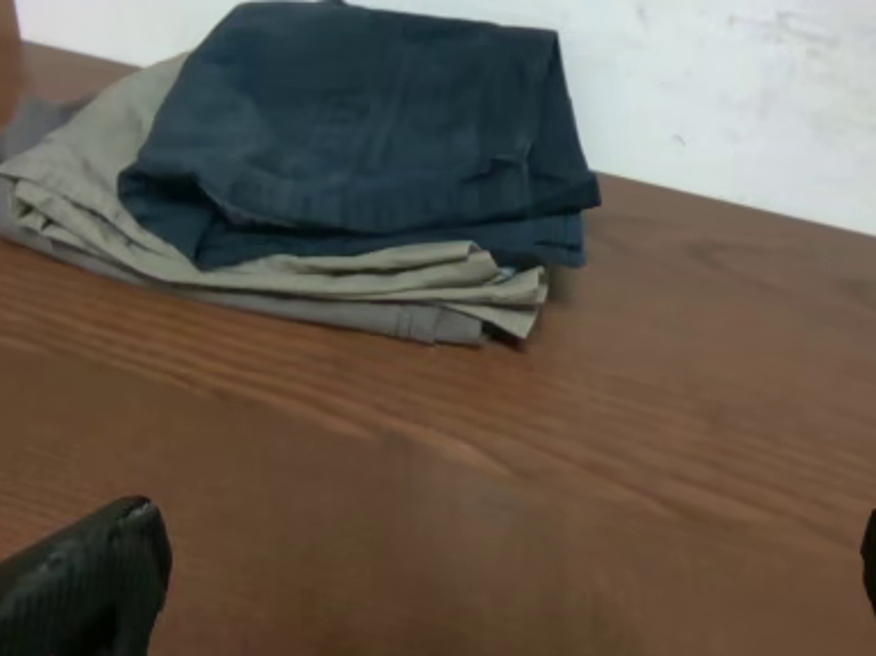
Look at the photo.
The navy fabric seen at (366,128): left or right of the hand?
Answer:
Left.
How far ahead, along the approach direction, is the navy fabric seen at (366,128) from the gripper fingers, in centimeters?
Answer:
About 35.4 cm.
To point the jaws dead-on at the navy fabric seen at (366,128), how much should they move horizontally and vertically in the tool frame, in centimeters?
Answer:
Left by 9.0 cm, down by 4.1 cm.
